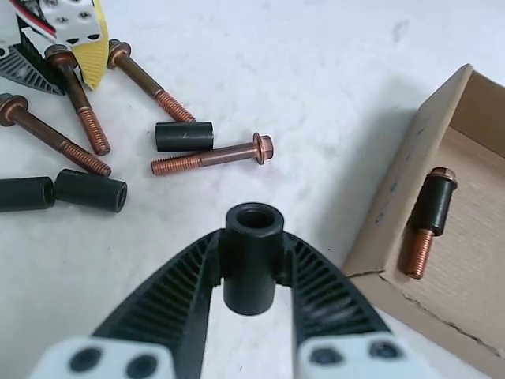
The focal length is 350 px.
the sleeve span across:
2.2 cm
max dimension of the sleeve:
4.2 cm
